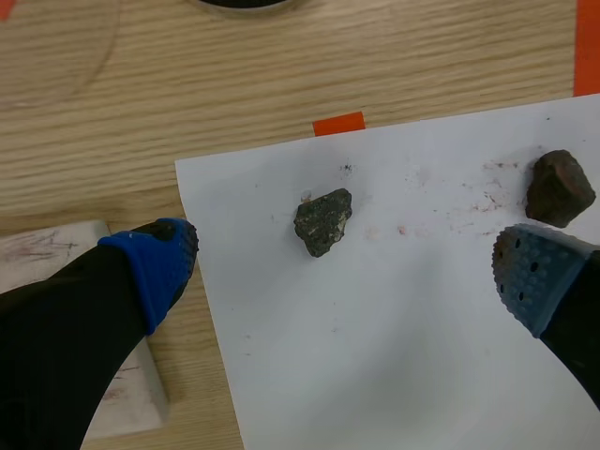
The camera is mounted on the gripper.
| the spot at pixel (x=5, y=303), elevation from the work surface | 10.0 cm. |
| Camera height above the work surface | 15.4 cm. |
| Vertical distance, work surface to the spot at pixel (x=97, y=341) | 8.8 cm. |
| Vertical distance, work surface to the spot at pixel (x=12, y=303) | 10.0 cm. |
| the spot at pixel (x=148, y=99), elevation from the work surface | 0.0 cm. |
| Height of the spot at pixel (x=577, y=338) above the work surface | 8.9 cm. |
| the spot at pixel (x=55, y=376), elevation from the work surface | 10.0 cm. |
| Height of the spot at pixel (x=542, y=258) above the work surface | 7.4 cm. |
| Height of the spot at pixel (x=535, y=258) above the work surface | 7.2 cm. |
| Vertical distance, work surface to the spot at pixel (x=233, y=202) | 0.0 cm. |
